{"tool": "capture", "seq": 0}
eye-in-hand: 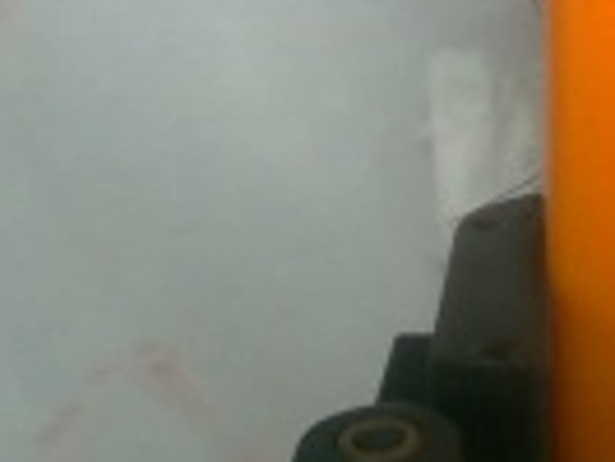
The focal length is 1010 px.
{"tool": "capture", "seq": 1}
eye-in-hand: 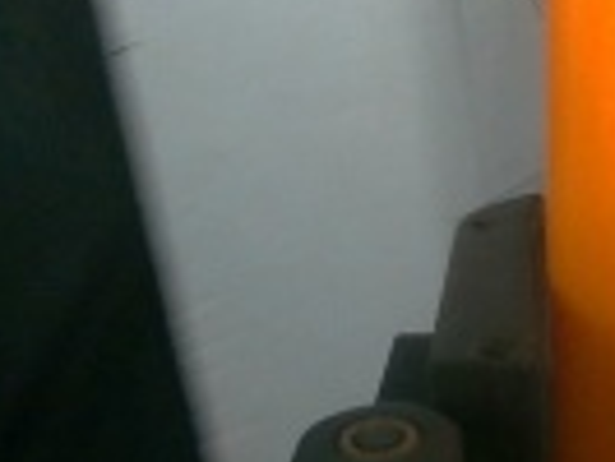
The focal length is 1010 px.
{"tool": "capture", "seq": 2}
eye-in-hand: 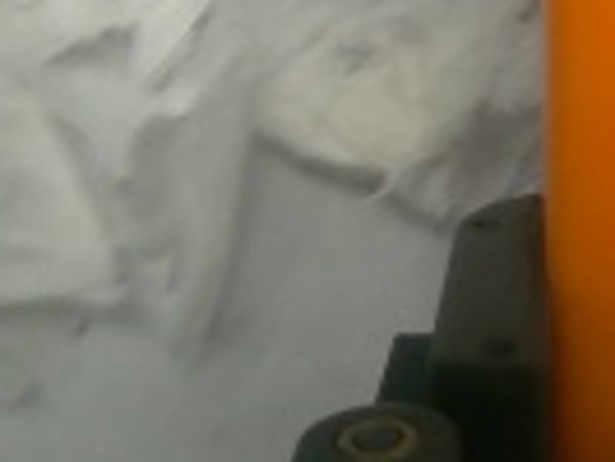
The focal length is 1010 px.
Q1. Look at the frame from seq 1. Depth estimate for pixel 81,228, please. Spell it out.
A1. eighteen centimetres

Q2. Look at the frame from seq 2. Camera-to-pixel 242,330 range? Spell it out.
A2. seventeen centimetres

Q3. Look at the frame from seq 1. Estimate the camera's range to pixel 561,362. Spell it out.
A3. nine centimetres

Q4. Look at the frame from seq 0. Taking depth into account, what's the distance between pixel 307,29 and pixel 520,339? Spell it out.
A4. twelve centimetres

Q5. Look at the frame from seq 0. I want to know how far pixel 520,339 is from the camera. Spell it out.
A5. eight centimetres

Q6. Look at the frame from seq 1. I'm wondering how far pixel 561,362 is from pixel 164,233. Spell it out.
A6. ten centimetres

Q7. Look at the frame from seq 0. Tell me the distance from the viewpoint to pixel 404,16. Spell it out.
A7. eighteen centimetres

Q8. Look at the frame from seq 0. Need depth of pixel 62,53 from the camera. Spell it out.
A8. twenty centimetres

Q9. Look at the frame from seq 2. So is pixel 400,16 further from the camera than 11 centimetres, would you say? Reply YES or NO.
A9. YES

